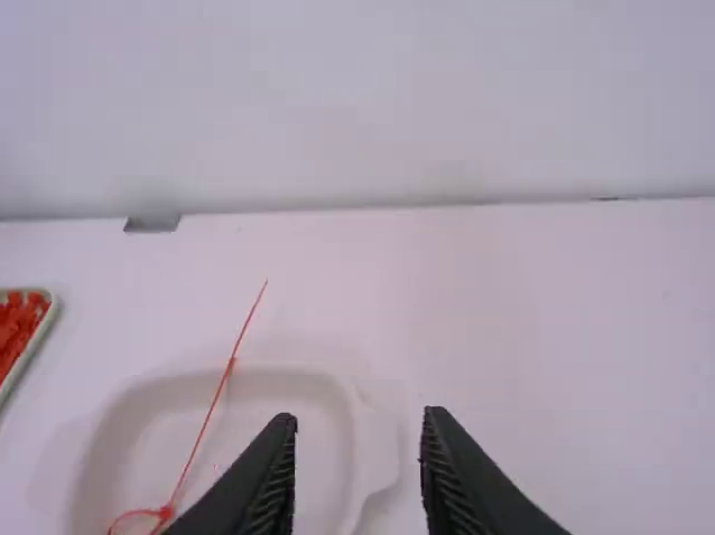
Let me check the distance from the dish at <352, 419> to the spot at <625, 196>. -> 0.476 m
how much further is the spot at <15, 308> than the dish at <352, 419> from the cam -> 0.113 m
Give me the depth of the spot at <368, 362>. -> 0.386 m
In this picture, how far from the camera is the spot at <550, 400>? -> 0.356 m
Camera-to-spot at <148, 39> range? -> 0.428 m
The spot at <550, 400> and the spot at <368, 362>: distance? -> 0.154 m
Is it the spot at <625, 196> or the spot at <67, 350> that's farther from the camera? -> the spot at <625, 196>
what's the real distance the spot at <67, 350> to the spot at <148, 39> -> 0.307 m
